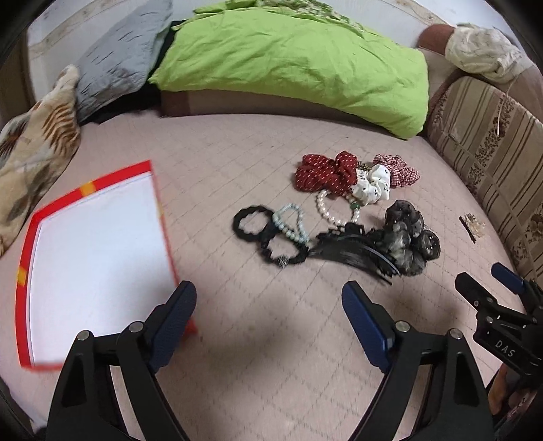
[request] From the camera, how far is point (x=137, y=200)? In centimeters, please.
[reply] About 25.2 cm from the camera.
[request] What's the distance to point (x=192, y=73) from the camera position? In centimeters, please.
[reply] Around 33.9 cm.
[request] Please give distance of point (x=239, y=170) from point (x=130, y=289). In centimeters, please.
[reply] 22.9 cm or so.
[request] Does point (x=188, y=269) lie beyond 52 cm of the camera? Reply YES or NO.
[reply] NO.
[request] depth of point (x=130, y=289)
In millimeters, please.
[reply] Point (x=130, y=289) sits about 175 mm away.
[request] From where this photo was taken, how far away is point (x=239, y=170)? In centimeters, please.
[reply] I'd estimate 31.5 cm.
